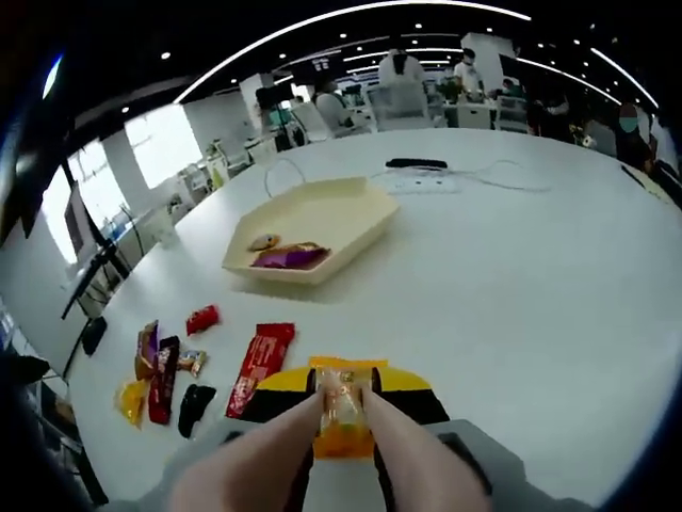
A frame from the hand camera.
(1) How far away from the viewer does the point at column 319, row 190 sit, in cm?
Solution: 32.8 centimeters
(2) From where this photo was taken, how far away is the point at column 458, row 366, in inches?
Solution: 4.7 inches
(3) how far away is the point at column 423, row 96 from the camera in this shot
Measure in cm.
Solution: 117.5 centimeters
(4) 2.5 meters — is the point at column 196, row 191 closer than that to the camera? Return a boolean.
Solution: false
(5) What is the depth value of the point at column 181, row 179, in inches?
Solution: 127.2 inches
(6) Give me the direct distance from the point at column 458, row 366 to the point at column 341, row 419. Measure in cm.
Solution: 7.9 centimeters
